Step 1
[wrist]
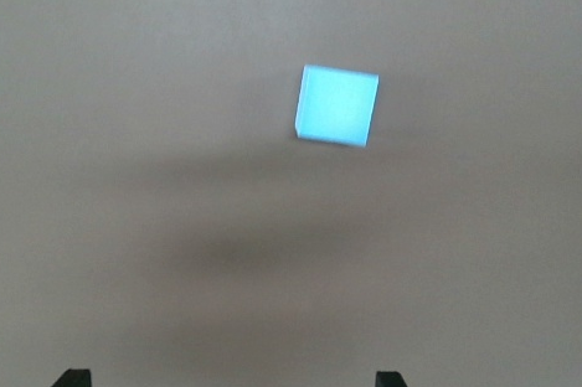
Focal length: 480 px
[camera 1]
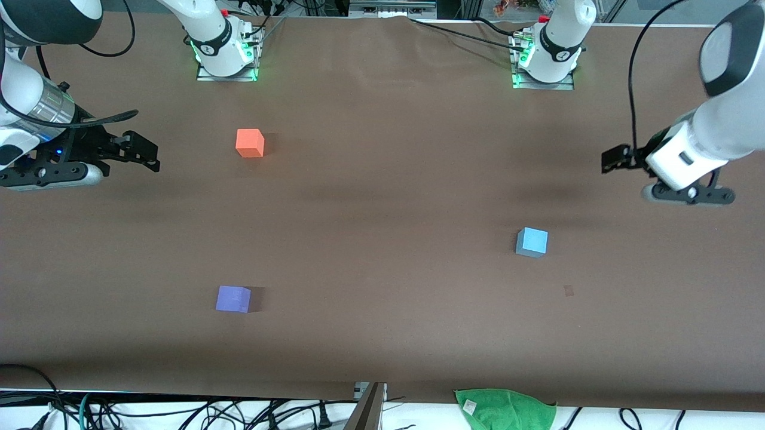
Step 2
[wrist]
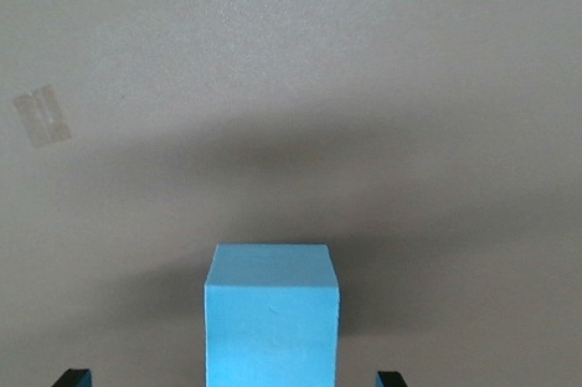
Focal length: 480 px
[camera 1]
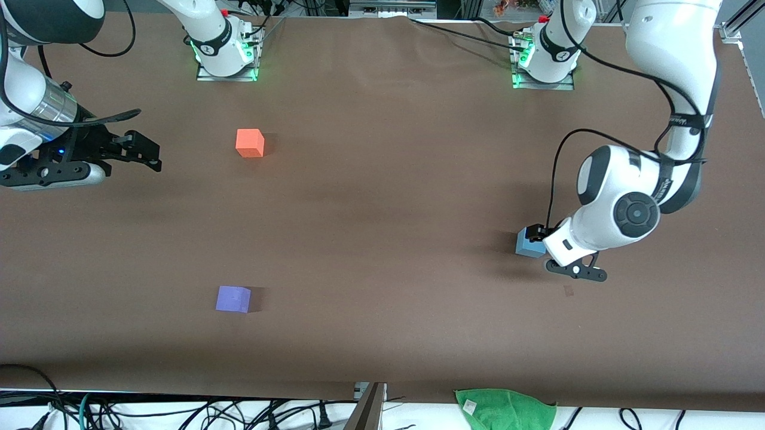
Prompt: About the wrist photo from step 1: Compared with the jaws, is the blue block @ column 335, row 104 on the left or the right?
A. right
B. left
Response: A

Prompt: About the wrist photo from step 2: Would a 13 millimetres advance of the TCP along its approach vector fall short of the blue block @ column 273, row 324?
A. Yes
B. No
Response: A

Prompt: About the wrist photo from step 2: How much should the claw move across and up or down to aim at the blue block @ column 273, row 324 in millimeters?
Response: Right: 13 millimetres, up: 8 millimetres.

